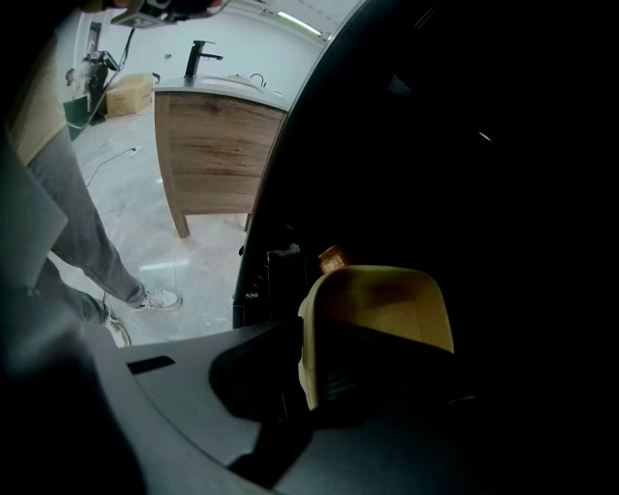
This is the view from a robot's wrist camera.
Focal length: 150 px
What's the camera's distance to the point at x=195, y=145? Depth: 37.5 cm.
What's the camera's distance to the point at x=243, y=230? Depth: 98.0 cm.
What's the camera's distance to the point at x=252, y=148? Depth: 49.0 cm.
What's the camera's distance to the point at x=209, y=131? Depth: 36.0 cm.
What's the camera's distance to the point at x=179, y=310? Depth: 55.8 cm.
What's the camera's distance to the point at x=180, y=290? Depth: 60.7 cm.
